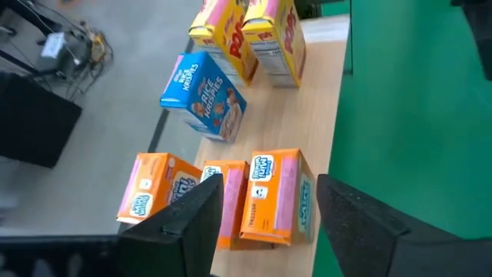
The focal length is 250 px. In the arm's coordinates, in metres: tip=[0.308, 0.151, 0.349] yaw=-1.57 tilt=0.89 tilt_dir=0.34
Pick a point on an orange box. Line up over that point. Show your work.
Orange box: at (279, 206)
Where the gripper would land: (339, 243)
Error right in the image ≈ -0.020 m
Error up in the image ≈ 0.008 m
Image right, in the arm's axes = (cos(yaw), sin(yaw)) = (cos(-1.57), sin(-1.57)) = (0.001, -1.000)
Image up, in the arm's axes = (-sin(yaw), cos(yaw)) = (1.000, 0.001)
Move = error right · image right + error up · image up = -0.020 · (0.001, -1.000) + 0.008 · (1.000, 0.001) = (0.008, 0.020) m
New position = tip + move = (0.308, 0.151) + (0.008, 0.020) = (0.316, 0.171) m
Distance to move = √(0.008² + 0.020²) = 0.022 m
Lined up already (within 0.02 m)? 0.022 ≥ 0.02, so no
